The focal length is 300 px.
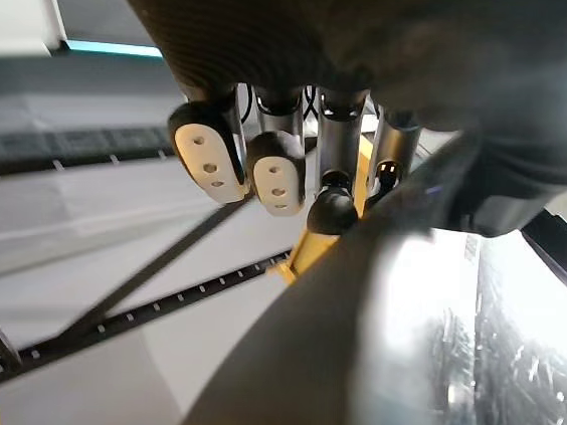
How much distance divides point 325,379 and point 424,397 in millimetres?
19

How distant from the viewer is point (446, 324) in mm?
75

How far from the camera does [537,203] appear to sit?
0.241 feet

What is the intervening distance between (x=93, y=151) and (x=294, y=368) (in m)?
0.35

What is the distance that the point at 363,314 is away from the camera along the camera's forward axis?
0.213ft

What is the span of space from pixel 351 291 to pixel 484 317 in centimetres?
8.8

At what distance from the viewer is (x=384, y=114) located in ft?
0.30

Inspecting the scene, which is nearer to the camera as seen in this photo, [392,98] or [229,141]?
[392,98]

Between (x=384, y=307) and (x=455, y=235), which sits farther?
(x=455, y=235)

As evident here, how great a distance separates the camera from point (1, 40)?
0.94m

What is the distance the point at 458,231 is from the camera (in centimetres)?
8.8

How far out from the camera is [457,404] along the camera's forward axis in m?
0.06

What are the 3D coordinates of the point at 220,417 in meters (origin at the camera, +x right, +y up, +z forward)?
(-0.012, -0.041, 0.060)

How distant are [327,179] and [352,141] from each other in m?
0.02

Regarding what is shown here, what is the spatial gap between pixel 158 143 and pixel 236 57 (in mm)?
338

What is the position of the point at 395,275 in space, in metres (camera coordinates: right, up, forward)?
(0.028, -0.016, 0.072)

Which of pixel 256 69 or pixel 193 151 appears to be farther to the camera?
pixel 193 151

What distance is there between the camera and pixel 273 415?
57mm

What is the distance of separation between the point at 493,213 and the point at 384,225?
0.03 metres

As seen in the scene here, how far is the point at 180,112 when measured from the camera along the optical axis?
0.09 meters

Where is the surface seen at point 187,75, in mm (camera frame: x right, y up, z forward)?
(-22, 32, 75)
